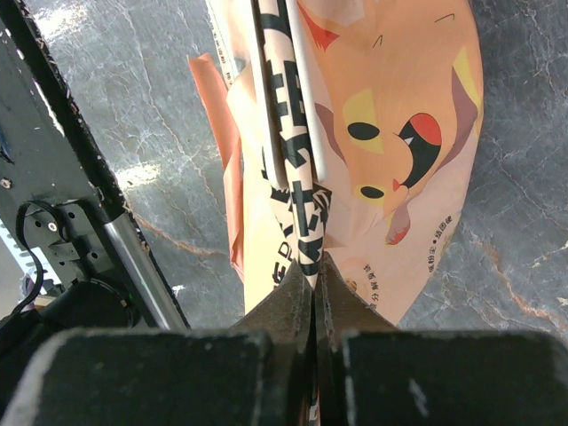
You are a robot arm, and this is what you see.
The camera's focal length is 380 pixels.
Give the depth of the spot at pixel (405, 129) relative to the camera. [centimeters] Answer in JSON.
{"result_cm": 15.1}
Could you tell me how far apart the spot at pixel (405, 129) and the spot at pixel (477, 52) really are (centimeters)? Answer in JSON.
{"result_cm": 4.7}
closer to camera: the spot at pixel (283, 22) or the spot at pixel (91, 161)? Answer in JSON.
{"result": "spot at pixel (283, 22)"}
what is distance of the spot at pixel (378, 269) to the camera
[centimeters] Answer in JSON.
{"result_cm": 17.1}
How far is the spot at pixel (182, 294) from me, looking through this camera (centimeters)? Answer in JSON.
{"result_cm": 36.2}
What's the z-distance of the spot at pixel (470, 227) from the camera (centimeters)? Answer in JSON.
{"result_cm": 26.0}
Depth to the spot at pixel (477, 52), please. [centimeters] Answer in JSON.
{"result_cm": 15.5}
